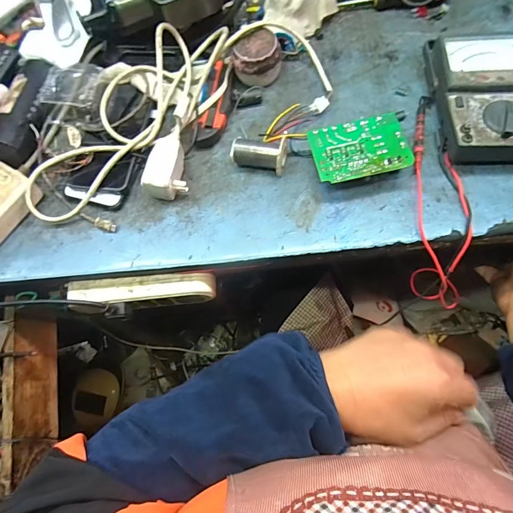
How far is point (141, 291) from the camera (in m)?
0.426
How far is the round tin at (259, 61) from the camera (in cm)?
48.1
